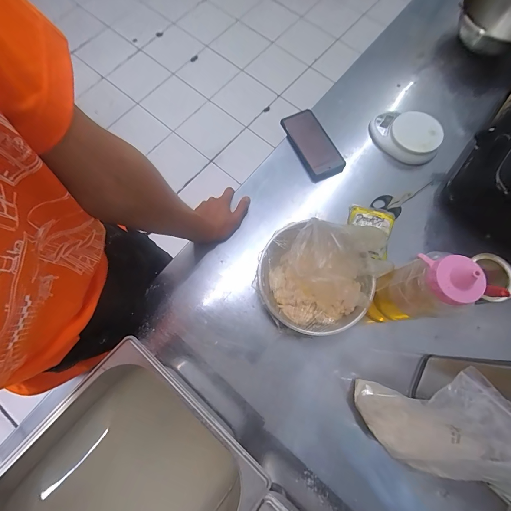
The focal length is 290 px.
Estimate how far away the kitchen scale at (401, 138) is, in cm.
62.9
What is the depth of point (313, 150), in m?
0.625
